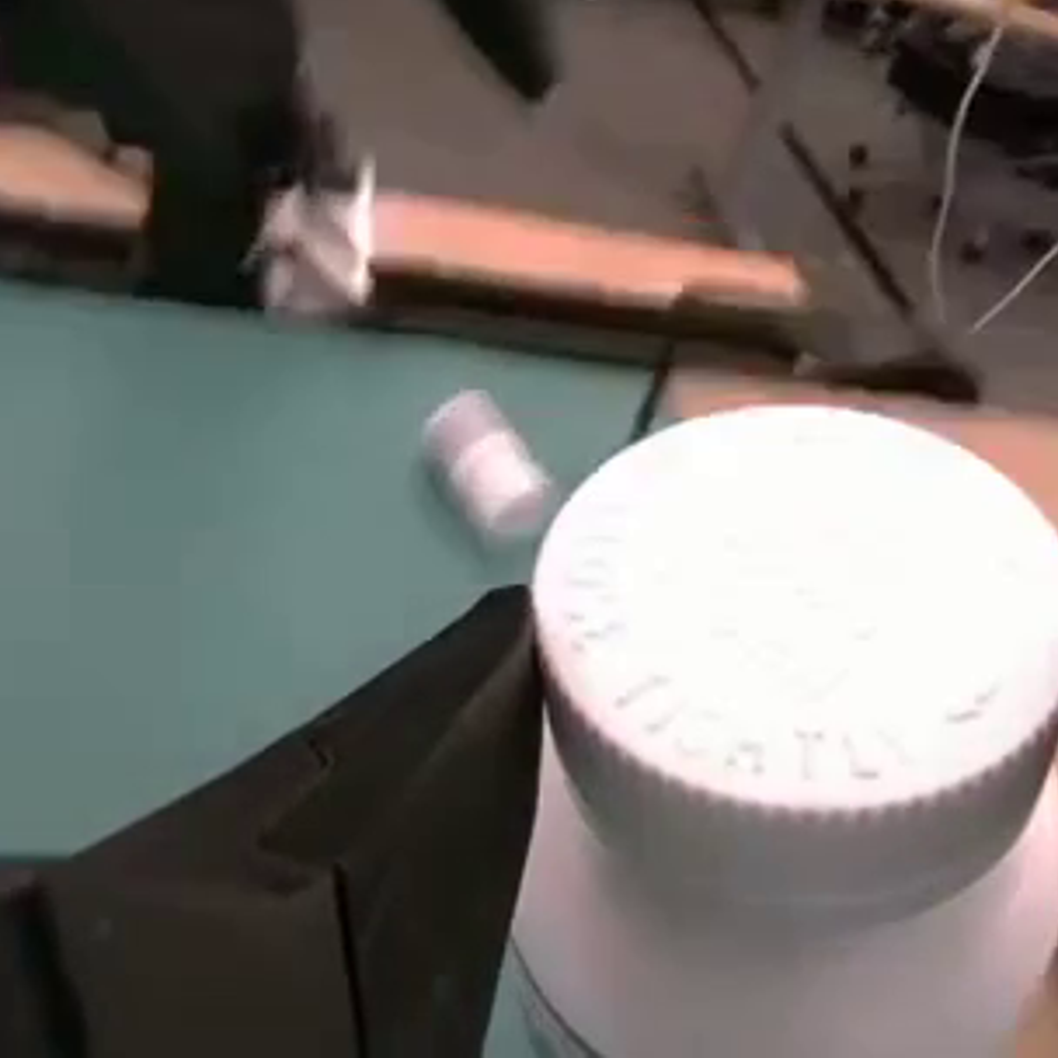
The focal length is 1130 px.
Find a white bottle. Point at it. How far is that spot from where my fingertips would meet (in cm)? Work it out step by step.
Where the fingertips would meet: pixel (793, 633), depth ≈ 10.9 cm
White bottle: pixel (809, 607), depth ≈ 10.0 cm
Forward = object depth − fingertip depth = 10.0 − 10.9 = -0.9 cm
Right of the fingertips ≈ 0.0 cm
Down from the fingertips ≈ -0.4 cm
Distance = √(forward² + right² + down²) = √((-0.9)² + 0.0² + (-0.4)²) = 1.0 cm
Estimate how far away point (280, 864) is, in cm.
5.8
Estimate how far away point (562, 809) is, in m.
0.113
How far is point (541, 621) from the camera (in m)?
0.099
